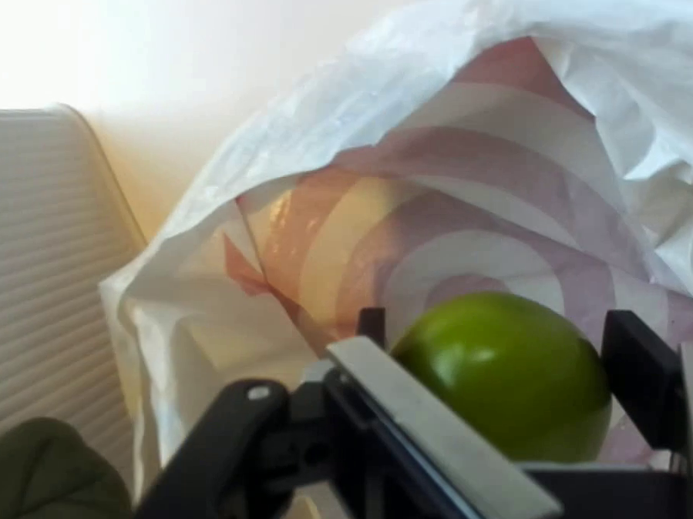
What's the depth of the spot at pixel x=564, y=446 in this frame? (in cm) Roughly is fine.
13 centimeters
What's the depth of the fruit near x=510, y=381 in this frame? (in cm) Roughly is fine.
13 centimeters
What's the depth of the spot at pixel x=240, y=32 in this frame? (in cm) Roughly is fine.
28 centimeters
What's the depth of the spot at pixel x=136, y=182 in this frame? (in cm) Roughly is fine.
31 centimeters
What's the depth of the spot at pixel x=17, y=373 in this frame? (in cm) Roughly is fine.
23 centimeters
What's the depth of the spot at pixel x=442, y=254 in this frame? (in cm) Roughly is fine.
26 centimeters
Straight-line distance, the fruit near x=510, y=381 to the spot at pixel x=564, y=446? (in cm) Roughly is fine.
2 centimeters
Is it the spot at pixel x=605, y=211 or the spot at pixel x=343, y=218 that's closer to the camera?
the spot at pixel x=605, y=211
